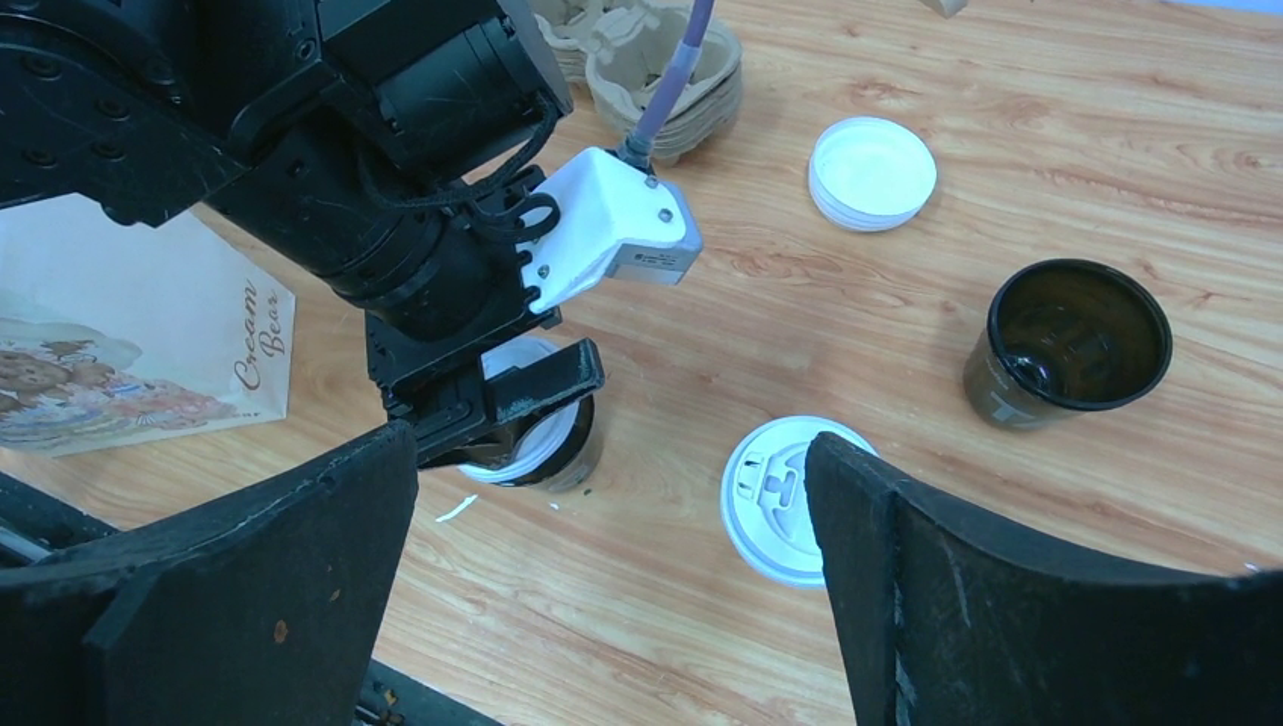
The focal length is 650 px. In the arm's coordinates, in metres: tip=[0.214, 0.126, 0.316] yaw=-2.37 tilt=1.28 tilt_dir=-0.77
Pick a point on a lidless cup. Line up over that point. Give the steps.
Lidless cup: pixel (1067, 341)
Spot straight below the gripper: (689, 566)
Error right in the image ≈ 0.244 m
Error up in the image ≈ 0.126 m
Image right, in the arm's axes = (cos(yaw), sin(yaw)) = (cos(-2.37), sin(-2.37)) = (-0.717, -0.697)
Image up, in the arm's axes = (-sin(yaw), cos(yaw)) = (0.697, -0.717)
Move = error right × image right + error up × image up = 0.244 × (-0.717, -0.697) + 0.126 × (0.697, -0.717) = (-0.087, -0.260) m
Goal = tip + move = (0.214, 0.126) + (-0.087, -0.260) = (0.127, -0.134) m
Distance to move = √((-0.087)² + (-0.260)²) = 0.274 m
Already lined up (within 0.02 m)? 0.274 ≥ 0.02, so no
